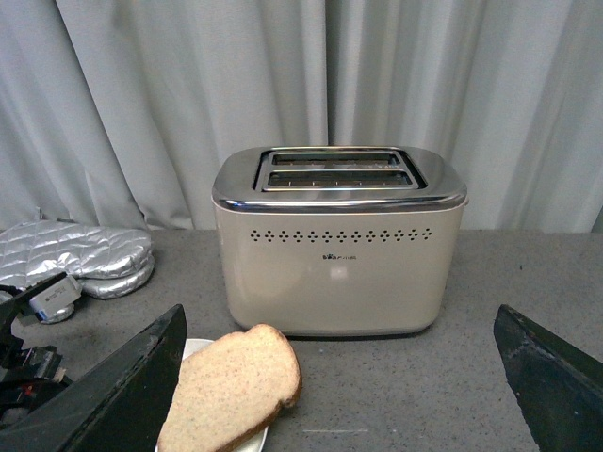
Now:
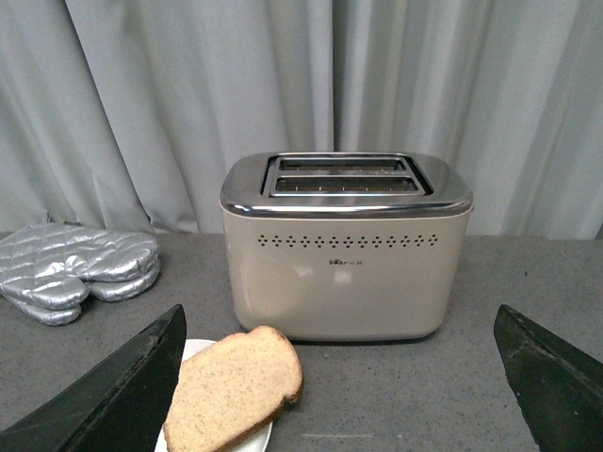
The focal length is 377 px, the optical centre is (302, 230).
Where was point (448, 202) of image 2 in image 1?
[441, 196]
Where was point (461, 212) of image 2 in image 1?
[454, 205]
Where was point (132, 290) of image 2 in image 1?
[125, 287]
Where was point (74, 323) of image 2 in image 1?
[67, 321]
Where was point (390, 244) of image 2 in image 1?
[384, 238]
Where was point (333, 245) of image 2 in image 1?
[326, 239]
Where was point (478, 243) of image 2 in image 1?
[473, 237]
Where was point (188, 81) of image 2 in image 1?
[181, 76]
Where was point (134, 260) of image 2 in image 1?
[127, 257]
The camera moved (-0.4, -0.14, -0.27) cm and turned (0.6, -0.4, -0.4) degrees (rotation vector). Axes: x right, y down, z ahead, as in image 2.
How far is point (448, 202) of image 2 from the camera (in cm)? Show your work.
In image 1: (441, 196)
Lens distortion: small
Without the rotation = (441, 196) rotated by (-0.6, 0.4, 0.4) degrees = (444, 201)
Disparity in x = 444 − 448 = -4 px, too small to triangulate
Depth by eye ≈ 34.2 cm
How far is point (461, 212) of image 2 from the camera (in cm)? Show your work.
In image 1: (454, 205)
Lens distortion: small
Without the rotation = (454, 205) rotated by (-0.6, 0.4, 0.4) degrees = (457, 210)
Disparity in x = 457 − 461 = -4 px, too small to triangulate
Depth by eye ≈ 34.6 cm
